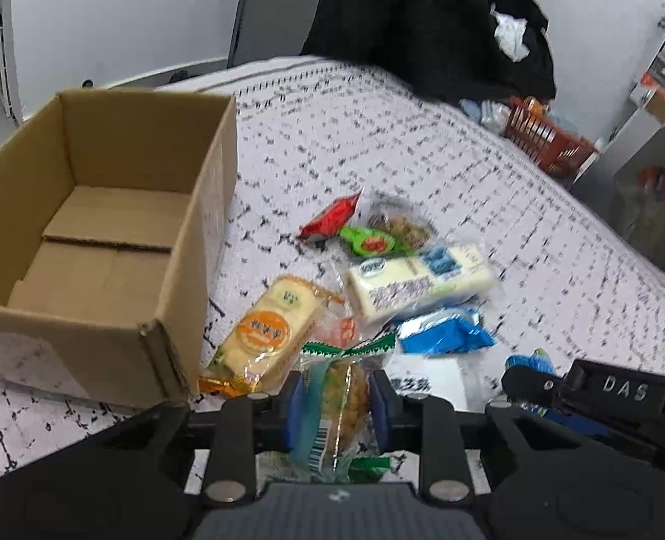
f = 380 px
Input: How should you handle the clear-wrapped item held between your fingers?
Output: Hold it with a light, steady grip so the contents don't get crushed and the wrapper doesn't tear.
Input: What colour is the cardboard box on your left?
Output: The cardboard box is brown.
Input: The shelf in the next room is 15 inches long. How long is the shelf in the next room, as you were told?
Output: 15 inches
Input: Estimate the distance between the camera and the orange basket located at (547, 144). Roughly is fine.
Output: 49 cm
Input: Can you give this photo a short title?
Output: Gripper sorting packaged snacks
